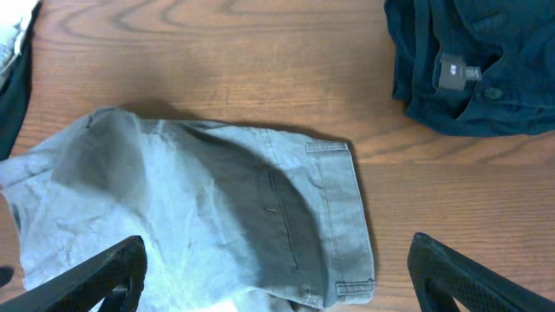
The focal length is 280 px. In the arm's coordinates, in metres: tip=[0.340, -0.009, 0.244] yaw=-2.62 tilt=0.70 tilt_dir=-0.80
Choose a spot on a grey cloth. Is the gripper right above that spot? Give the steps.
Grey cloth: pixel (236, 196)
Going straight down, the gripper lands at: (315, 236)
Offset right in the picture: about -0.076 m
Offset up in the picture: about 0.039 m
Picture right, in the arm's axes = (cos(yaw), sin(yaw)) = (cos(-2.62), sin(-2.62)) = (-0.867, -0.498)
Picture up, in the arm's axes = (-sin(yaw), cos(yaw)) = (0.498, -0.867)
Move = offset right * picture right + offset up * picture up = -0.076 * (-0.867, -0.498) + 0.039 * (0.498, -0.867) = (0.085, 0.004) m
Goal = tip + move = (0.340, -0.009) + (0.085, 0.004) = (0.425, -0.005) m
Length of the move = sqrt(0.085^2 + 0.004^2) = 0.085 m
Lined up (within 0.02 m)? 0.085 >= 0.02, so no
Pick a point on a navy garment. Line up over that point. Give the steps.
Navy garment: pixel (496, 33)
Going straight down, the gripper lands at: (315, 236)
Offset right in the picture: about 0.205 m
Offset up in the picture: about 0.220 m
Picture right, in the arm's axes = (cos(yaw), sin(yaw)) = (cos(-2.62), sin(-2.62)) = (-0.867, -0.498)
Picture up, in the arm's axes = (-sin(yaw), cos(yaw)) = (0.498, -0.867)
Move = offset right * picture right + offset up * picture up = 0.205 * (-0.867, -0.498) + 0.220 * (0.498, -0.867) = (-0.068, -0.293) m
Goal = tip + move = (0.340, -0.009) + (-0.068, -0.293) = (0.272, -0.302) m
Length of the move = sqrt((-0.068)^2 + (-0.293)^2) = 0.301 m
Lined up before the move (within 0.02 m)? 0.301 >= 0.02, so no
